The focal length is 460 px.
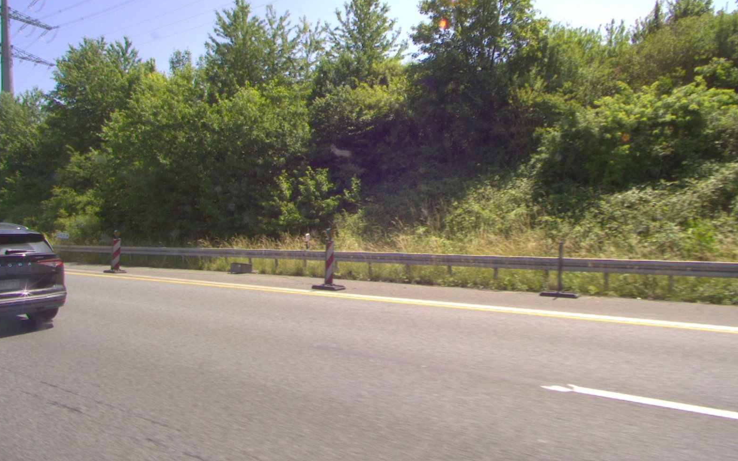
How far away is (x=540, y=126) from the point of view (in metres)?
19.1

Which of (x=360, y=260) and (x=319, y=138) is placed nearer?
(x=360, y=260)

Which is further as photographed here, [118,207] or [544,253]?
[118,207]

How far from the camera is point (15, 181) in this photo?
38127 mm

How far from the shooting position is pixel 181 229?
24924mm

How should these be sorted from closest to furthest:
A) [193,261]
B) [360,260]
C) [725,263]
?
[725,263] → [360,260] → [193,261]

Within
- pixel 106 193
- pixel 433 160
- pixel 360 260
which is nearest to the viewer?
pixel 360 260

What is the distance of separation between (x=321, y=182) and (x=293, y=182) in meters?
1.48

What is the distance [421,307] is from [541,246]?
647 cm

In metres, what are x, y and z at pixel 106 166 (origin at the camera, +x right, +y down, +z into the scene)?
(-14.76, -3.49, 26.52)

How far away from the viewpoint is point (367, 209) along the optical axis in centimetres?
1997

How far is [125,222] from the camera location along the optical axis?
29.4m

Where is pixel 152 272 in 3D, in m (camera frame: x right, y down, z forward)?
(-7.66, 1.43, 16.62)

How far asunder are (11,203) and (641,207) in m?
46.1

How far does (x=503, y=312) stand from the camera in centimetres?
827

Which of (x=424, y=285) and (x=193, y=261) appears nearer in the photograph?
(x=424, y=285)

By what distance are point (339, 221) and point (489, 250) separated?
316 inches

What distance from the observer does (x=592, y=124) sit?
1534cm

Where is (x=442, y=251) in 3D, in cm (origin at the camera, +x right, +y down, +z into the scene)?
(213, 58, 1335)

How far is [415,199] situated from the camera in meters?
18.9

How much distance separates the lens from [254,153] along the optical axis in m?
21.8

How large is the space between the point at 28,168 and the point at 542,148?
4347 centimetres

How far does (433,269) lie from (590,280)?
13.8ft
